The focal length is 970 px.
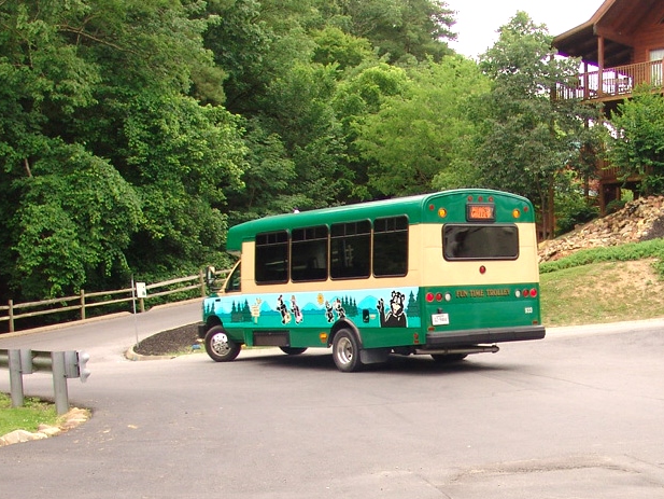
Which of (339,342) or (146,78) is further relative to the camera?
(146,78)

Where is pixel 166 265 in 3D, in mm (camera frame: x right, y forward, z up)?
(-6864, 40074, -669)

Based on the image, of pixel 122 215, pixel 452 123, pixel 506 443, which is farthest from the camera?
pixel 452 123

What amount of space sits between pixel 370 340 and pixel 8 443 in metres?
7.24

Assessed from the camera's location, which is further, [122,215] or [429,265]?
[122,215]

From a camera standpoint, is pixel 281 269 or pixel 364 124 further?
pixel 364 124

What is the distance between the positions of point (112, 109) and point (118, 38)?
2634 mm

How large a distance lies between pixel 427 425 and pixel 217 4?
127 ft

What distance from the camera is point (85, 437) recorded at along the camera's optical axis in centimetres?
1092

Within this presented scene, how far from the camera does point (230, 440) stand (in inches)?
408

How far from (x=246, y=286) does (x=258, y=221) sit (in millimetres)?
1342

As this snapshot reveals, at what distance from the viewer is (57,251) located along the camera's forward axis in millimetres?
32369

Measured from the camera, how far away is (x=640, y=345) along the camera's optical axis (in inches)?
750

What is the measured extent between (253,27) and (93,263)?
19523 millimetres

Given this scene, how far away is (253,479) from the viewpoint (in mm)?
8309

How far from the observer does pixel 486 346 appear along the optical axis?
1695 centimetres

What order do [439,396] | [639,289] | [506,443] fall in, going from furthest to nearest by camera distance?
1. [639,289]
2. [439,396]
3. [506,443]

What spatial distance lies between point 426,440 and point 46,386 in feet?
30.0

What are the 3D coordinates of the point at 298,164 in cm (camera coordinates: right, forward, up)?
(-182, 5261, 463)

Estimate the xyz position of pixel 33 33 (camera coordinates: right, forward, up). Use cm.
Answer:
(-955, 3103, 690)

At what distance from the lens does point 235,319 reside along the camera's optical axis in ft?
65.2

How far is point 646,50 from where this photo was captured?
41200 millimetres

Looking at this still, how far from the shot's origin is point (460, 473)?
26.9ft
